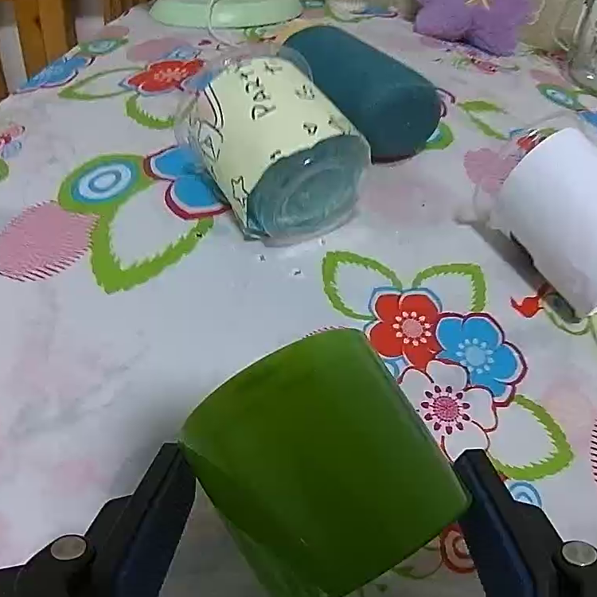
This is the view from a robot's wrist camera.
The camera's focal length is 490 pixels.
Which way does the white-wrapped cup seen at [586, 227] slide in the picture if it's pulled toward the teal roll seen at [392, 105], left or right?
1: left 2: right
1

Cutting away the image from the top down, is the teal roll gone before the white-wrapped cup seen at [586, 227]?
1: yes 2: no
1

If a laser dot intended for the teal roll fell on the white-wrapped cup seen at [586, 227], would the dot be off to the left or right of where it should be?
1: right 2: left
1

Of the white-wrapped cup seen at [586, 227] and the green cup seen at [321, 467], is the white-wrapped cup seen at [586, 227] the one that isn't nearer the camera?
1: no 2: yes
2

